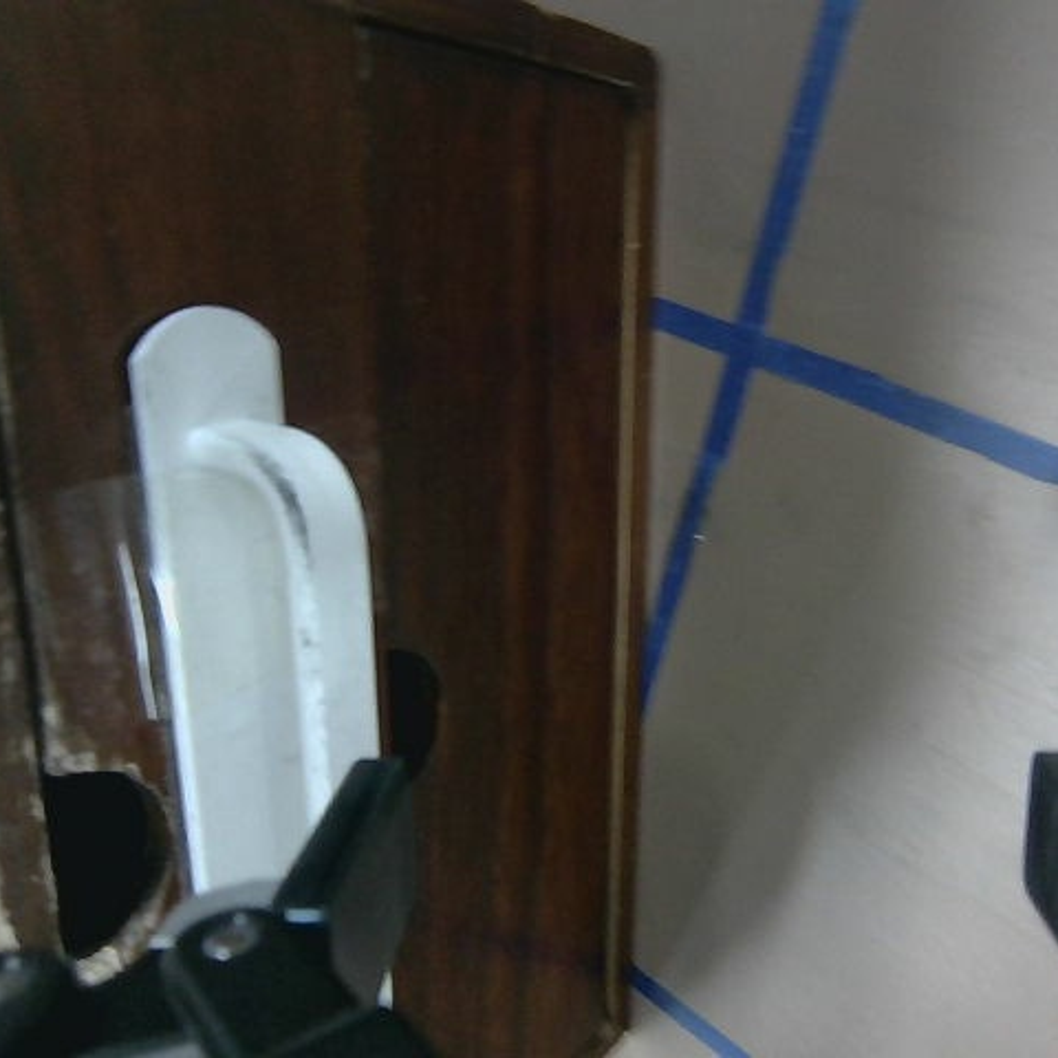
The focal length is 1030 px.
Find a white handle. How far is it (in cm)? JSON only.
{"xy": [258, 552], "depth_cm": 20.2}
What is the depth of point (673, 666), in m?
0.341
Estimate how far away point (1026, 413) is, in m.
0.263
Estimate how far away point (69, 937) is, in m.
0.192
